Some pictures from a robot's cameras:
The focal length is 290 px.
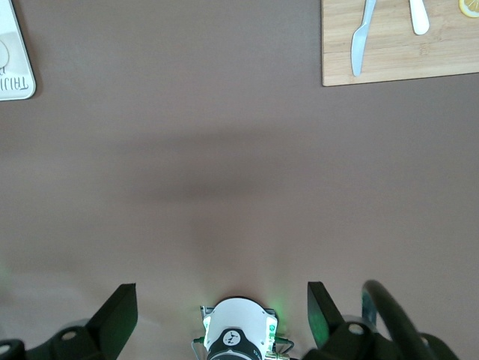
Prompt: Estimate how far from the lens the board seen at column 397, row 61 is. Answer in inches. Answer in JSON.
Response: {"answer_in": 19.7}

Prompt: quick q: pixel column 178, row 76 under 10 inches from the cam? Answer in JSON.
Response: {"answer": false}

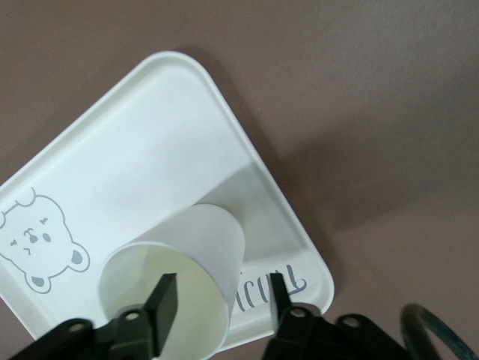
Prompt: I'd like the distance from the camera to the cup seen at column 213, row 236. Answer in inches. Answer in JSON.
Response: {"answer_in": 6.6}

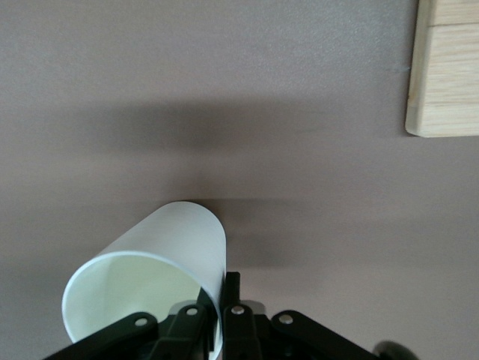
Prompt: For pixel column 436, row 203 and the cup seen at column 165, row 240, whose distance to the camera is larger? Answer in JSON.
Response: {"answer": "pixel column 436, row 203"}

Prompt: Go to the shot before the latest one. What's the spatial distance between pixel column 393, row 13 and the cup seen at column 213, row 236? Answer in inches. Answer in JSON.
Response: {"answer_in": 6.4}

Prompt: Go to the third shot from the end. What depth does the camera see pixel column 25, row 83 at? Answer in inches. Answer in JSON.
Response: {"answer_in": 23.2}

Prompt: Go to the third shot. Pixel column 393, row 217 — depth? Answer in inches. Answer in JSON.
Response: {"answer_in": 7.3}

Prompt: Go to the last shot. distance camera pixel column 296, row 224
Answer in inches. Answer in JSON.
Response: {"answer_in": 7.6}

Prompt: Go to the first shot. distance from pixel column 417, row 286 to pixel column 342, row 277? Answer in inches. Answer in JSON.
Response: {"answer_in": 6.7}

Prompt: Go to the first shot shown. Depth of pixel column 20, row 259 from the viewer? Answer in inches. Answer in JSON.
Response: {"answer_in": 29.6}

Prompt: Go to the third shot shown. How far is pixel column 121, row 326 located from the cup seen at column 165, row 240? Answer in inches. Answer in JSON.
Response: {"answer_in": 1.7}

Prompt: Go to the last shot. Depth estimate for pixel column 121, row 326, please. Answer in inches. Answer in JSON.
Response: {"answer_in": 4.2}

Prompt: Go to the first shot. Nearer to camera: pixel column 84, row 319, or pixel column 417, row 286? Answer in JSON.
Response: {"answer": "pixel column 417, row 286"}

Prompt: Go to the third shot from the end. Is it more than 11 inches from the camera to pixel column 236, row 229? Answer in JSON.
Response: {"answer": true}

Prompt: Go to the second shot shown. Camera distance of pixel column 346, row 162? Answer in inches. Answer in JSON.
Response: {"answer_in": 7.5}

